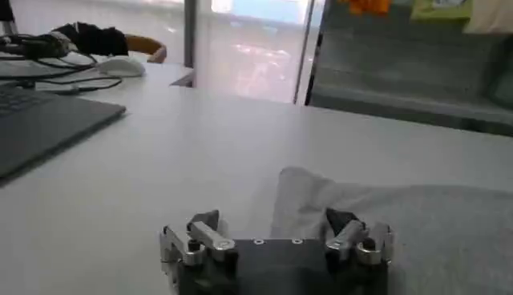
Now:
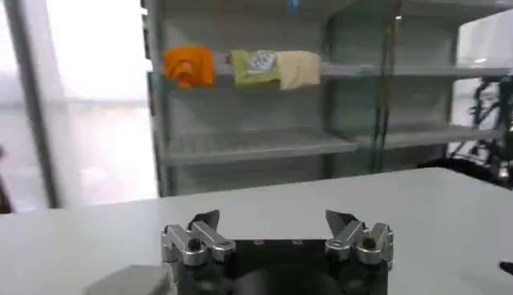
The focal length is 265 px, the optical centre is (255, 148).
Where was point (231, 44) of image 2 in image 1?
out of view
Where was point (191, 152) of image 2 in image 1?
[334, 85]
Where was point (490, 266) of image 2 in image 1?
out of view
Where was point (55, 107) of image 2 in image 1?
[204, 20]
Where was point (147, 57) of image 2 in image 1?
out of view
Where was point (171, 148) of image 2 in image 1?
[314, 78]
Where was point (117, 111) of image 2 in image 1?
[257, 33]
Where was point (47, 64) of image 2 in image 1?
out of view
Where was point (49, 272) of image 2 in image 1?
[300, 142]
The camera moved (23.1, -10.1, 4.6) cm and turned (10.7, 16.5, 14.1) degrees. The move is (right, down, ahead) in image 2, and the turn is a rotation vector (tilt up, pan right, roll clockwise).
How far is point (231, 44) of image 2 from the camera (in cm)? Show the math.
Match in image 1: out of view, so can't triangulate
Estimated depth ≈ 141.7 cm
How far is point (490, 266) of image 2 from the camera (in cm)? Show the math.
Match in image 1: out of view, so can't triangulate
Estimated depth ≈ 35.8 cm
